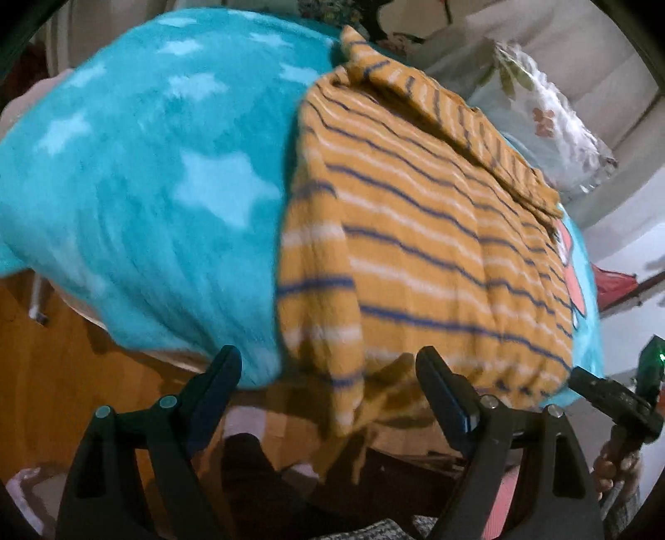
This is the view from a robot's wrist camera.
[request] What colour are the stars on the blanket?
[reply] Pale blue
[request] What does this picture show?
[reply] A striped mustard-yellow garment lies over a turquoise star-patterned blanket, with black gripper jaws in the foreground and a wooden-looking floor below.
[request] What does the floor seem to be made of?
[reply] Wood, or something wood-look
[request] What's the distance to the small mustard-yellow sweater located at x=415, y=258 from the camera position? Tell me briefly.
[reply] 14.0 centimeters or so.
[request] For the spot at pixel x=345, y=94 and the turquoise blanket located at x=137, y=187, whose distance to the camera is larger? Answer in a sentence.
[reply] The more distant is the spot at pixel x=345, y=94.
